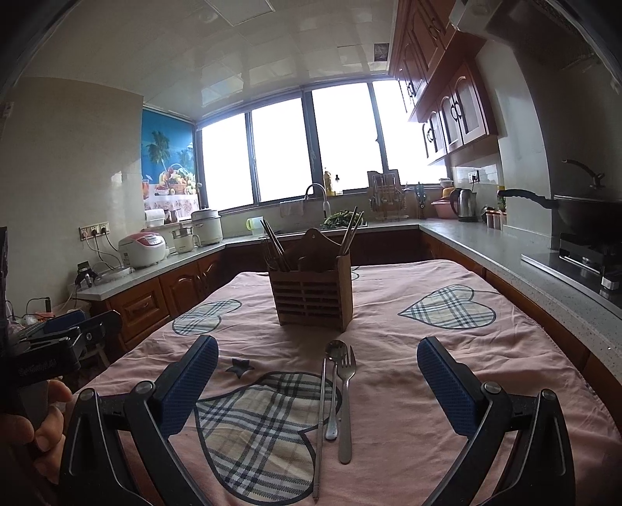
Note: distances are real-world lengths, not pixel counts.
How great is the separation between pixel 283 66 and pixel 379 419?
7.702ft

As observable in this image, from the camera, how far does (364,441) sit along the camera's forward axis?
19.4 centimetres

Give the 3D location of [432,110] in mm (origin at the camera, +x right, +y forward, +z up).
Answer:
(861, 1343, 1162)

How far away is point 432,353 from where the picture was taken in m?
0.093

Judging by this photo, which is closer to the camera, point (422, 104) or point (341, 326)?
point (341, 326)

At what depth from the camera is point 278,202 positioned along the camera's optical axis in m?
2.320

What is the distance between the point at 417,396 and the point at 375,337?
0.157 metres

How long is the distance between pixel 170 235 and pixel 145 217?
0.928 ft

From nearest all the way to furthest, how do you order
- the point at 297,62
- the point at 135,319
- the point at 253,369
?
the point at 253,369 → the point at 135,319 → the point at 297,62

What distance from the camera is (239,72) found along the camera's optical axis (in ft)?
4.864

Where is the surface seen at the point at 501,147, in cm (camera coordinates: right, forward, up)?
(82.6, 72.6, 53.3)

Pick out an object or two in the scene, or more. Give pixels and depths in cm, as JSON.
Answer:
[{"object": "brown slatted utensil holder", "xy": [313, 292], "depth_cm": 43.5}, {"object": "fork", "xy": [345, 405], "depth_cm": 25.0}, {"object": "metal spoon", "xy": [334, 385], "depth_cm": 28.8}, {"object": "metal chopstick", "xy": [320, 424], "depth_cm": 22.4}]

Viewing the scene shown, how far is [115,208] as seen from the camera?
48.78 inches

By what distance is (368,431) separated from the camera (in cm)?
20.6

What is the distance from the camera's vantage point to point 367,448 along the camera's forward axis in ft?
0.602

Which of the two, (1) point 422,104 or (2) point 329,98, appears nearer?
(1) point 422,104

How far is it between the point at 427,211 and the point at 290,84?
72.12 inches

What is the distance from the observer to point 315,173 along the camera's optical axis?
7.303 ft
